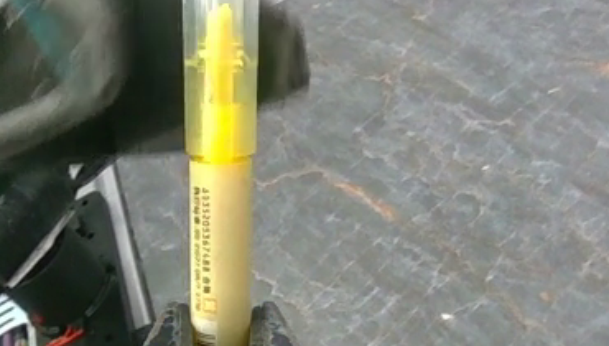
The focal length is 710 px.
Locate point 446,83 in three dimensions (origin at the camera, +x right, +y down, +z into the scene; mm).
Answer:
(97, -61, 512)

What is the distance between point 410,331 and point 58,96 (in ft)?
0.986

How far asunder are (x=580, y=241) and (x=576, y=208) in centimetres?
2.3

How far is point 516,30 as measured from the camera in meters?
0.524

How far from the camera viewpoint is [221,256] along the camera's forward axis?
0.122 meters

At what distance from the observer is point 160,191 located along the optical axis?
1.773 ft

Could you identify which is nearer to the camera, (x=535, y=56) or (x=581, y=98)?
(x=581, y=98)

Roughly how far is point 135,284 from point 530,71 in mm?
301

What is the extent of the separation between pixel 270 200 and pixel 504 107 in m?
0.164

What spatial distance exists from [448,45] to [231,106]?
1.449 ft

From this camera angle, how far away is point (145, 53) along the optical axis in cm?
16.2

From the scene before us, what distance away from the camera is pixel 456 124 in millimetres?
482

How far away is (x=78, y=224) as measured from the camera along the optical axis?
1.713 ft

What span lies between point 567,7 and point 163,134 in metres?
0.430

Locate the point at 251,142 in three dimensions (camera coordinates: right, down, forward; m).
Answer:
(-0.009, -0.005, 0.122)

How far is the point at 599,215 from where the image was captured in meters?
0.400

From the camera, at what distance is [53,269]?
425 millimetres

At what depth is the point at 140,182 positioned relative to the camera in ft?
1.828

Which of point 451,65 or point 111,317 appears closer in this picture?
point 111,317

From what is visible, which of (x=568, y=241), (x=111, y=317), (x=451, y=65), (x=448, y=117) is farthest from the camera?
(x=451, y=65)

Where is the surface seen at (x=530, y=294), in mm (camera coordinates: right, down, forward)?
(117, 64, 381)

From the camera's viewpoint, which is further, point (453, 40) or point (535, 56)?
point (453, 40)

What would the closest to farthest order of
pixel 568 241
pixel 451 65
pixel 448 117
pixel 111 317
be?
pixel 568 241 < pixel 111 317 < pixel 448 117 < pixel 451 65
